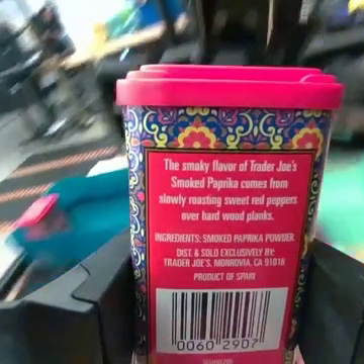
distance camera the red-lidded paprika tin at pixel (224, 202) I'd estimate 0.067 meters.
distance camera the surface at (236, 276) I'd estimate 0.071 meters.
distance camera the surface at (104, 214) I'd estimate 0.615 meters.
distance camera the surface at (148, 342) I'd estimate 0.077 meters.
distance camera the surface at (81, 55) I'd estimate 2.166 meters.
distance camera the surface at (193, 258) I'd estimate 0.070 meters.
